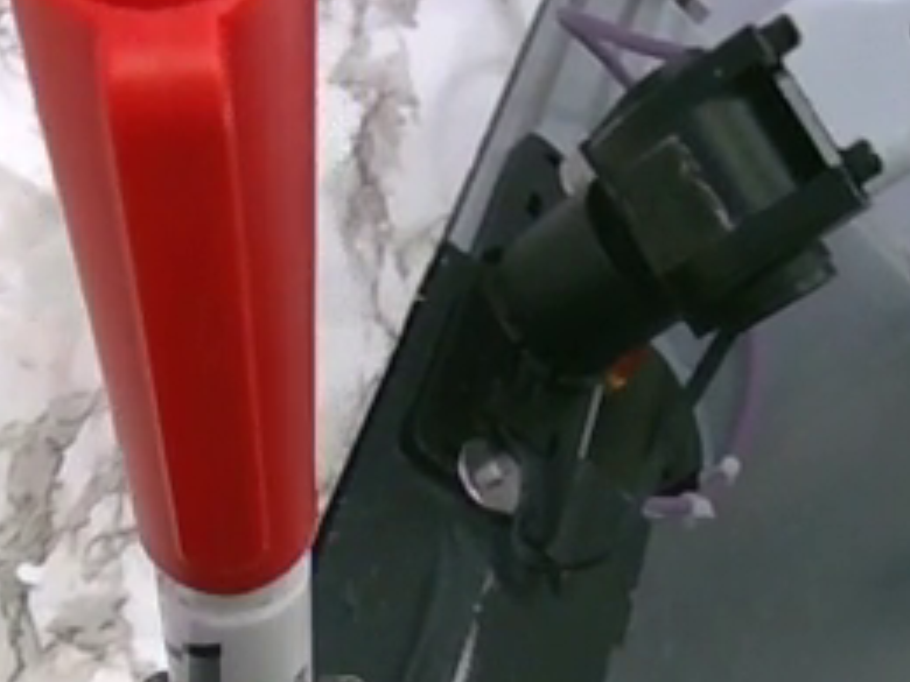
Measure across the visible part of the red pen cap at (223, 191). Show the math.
True span ≈ 1.1 cm
Edge pixels: (62, 193), (314, 191)
Span in the image = √((314 - 62)² + (193 - 191)²) = 252 px
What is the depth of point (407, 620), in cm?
45.0
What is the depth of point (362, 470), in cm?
46.6
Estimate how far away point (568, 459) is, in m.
0.527
